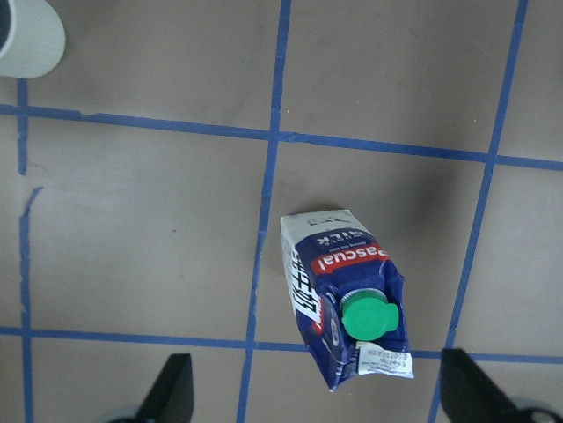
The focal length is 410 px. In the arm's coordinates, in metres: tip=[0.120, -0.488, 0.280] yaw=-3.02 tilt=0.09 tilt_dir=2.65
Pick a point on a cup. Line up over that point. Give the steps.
Cup: at (32, 31)
Going straight down, the gripper lands at: (275, 223)
Gap right in the picture ~ -0.190 m
Gap up in the picture ~ 0.174 m
Picture right, in the arm's axes = (cos(yaw), sin(yaw)) = (cos(-3.02), sin(-3.02)) = (-0.993, -0.121)
Picture up, in the arm's axes = (-sin(yaw), cos(yaw)) = (0.121, -0.993)
Move = gap right * picture right + gap up * picture up = -0.190 * (-0.993, -0.121) + 0.174 * (0.121, -0.993) = (0.210, -0.150) m
New position = tip + move = (0.120, -0.488) + (0.210, -0.150) = (0.330, -0.638) m
Length of the move = sqrt(0.210**2 + (-0.150)**2) = 0.258 m
Lined up before the move (within 0.02 m)? 0.258 >= 0.02, so no
